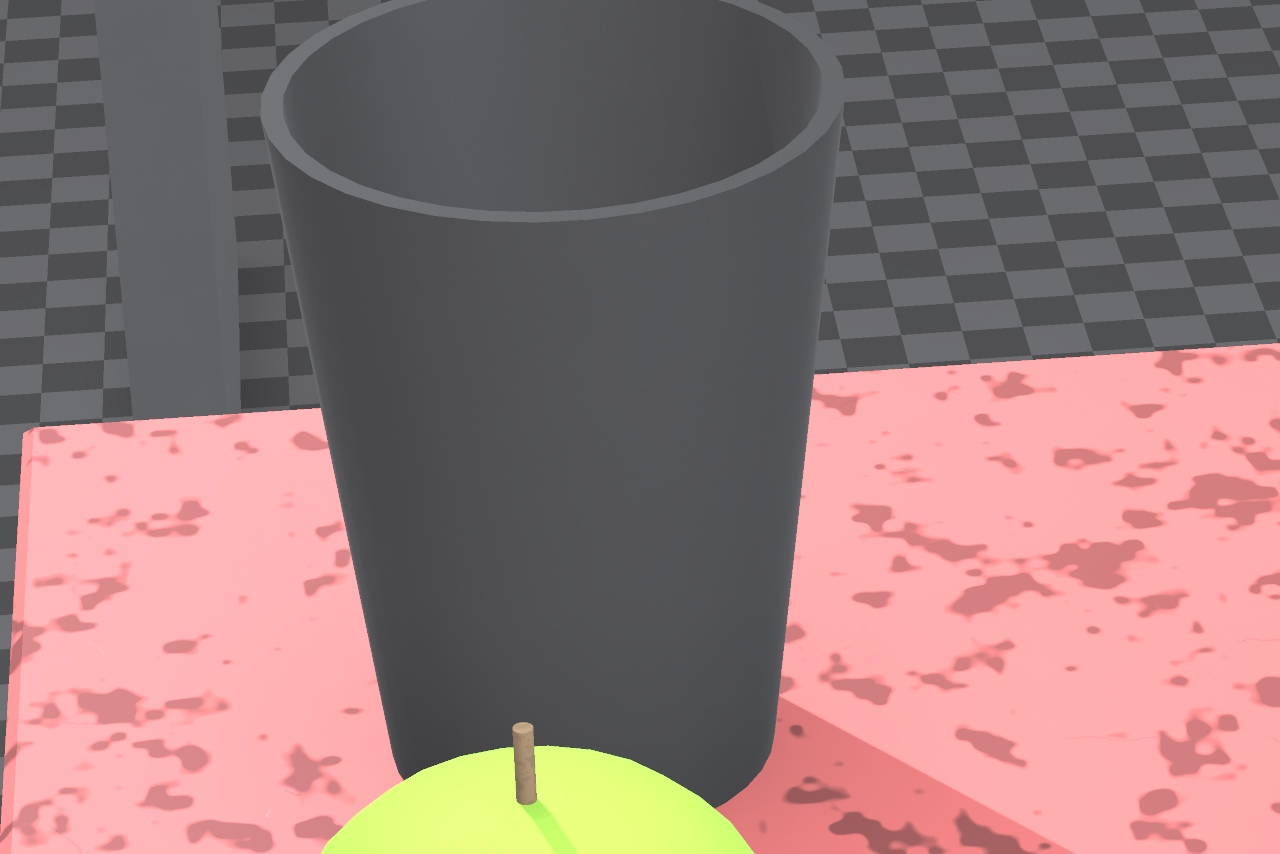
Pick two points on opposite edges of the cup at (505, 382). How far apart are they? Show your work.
Real size ≈ 6.8 cm
Edge pixels: (312, 365), (809, 411)
Size in pixels = √((809 − 312)² + (411 − 365)²) = 499 px
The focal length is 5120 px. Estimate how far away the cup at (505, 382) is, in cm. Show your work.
Depth = focal length × real size ÷ size in pixels = 5120 × 6.8 ÷ 499 = 69.8 cm
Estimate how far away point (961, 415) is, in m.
0.821
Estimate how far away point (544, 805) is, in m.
0.614
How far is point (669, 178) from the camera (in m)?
0.730
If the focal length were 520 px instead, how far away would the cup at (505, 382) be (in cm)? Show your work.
Depth = focal length × real size ÷ size in pixels = 520 × 6.8 ÷ 499 = 7.1 cm
